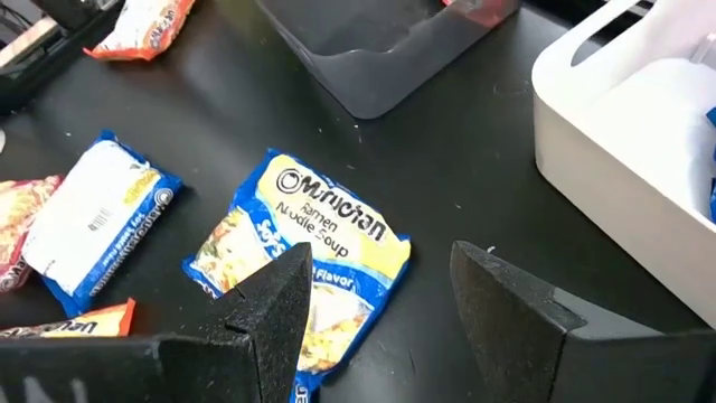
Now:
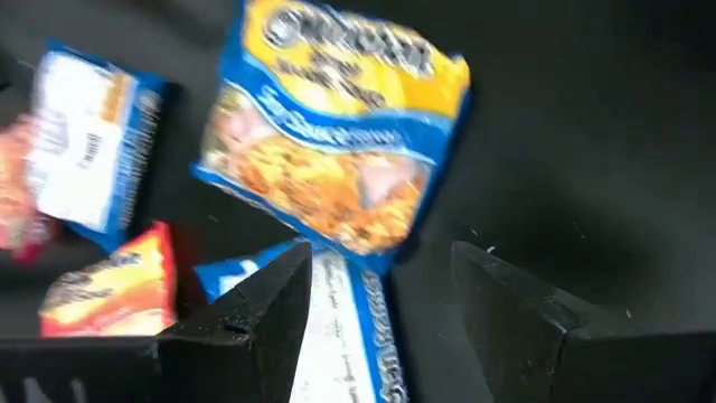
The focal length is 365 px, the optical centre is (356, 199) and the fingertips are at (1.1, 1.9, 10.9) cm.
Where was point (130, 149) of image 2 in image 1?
[130, 228]
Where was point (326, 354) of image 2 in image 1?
out of view
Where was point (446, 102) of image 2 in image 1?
[391, 267]
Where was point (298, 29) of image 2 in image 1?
[301, 187]
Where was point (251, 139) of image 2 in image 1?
[240, 253]
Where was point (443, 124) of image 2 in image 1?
[385, 282]
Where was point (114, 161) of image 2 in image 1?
[115, 236]
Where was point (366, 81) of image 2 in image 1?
[338, 236]
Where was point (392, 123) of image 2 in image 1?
[348, 271]
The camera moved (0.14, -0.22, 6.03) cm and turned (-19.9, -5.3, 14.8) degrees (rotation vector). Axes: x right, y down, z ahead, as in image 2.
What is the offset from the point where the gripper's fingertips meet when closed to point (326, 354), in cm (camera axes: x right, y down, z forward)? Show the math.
Same point in image 1: out of view, so can't triangulate
Estimated depth: about 17.3 cm
Right of the camera = (x - centre x) * depth / focal length = (326 - 356) * 17.3 / 365 = -1.4 cm
Down from the camera = (y - centre y) * depth / focal length = (354 - 199) * 17.3 / 365 = 7.3 cm
From the fingertips = (right, down, depth) - fingertips = (-1.4, 7.3, 17.3) - (1.1, 1.9, 10.9) = (-2.5, 5.4, 6.4) cm
If I closed now, would that point be between the fingertips? no
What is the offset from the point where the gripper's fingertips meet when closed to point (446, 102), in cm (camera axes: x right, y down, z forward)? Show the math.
Same point in image 1: (391, 267)
Lens distortion: small
Corrected for the turn = (391, 267) rotated by (19.9, 5.3, -14.8) degrees = (425, 124)
Shift in y = 124 - 102 = 22 px
Pixels from centre = 124 - 199 = -75 px
Depth = (focal length * move down - pixels from centre * move ahead) / shift = (365 * (-0.22) - (-75) * 6.03) / 22 = (-80.3 - (-452.25)) / 22 = 371.95 / 22 = 16.9 cm
Right of the camera = (x - centre x) * depth / focal length = (446 - 356) * 16.9 / 365 = 4.2 cm
Down from the camera = (y - centre y) * depth / focal length = (102 - 199) * 16.9 / 365 = -4.5 cm
From the fingertips = (right, down, depth) - fingertips = (4.2, -4.5, 16.9) - (1.1, 1.9, 10.9) = (3.1, -6.4, 6.0) cm
If I closed now, would that point be between the fingertips? no
